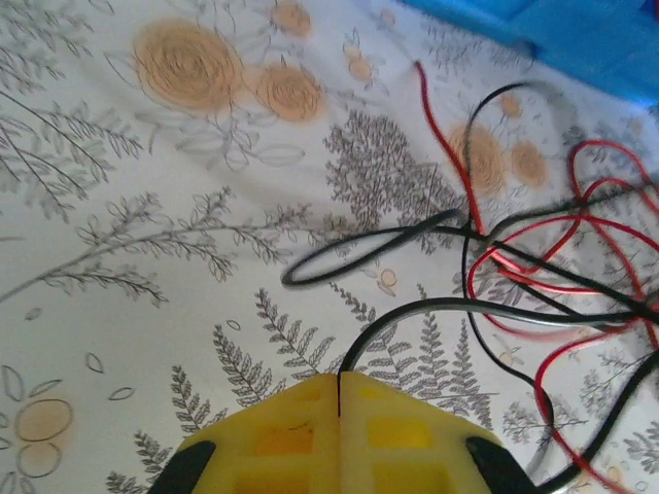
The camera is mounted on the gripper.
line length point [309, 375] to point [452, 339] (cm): 7.0
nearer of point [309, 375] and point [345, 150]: point [309, 375]
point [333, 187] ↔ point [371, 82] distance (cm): 6.3
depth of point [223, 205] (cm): 14.8
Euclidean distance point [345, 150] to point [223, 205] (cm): 6.1
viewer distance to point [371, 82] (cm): 19.4
